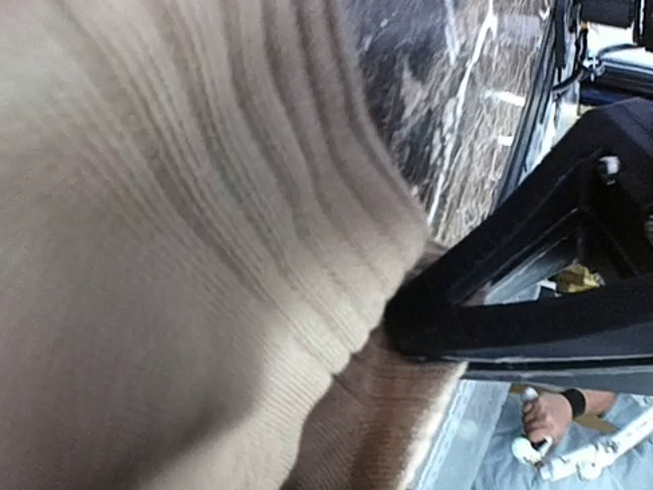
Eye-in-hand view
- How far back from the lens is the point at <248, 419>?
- 81 mm.
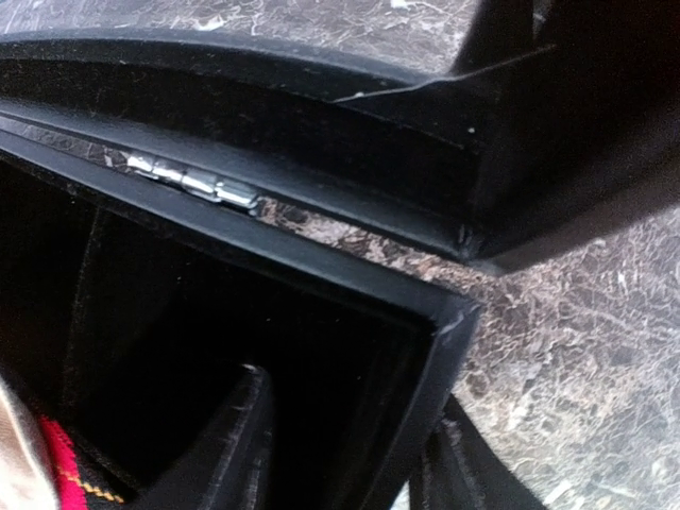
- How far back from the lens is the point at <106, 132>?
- 79 mm.
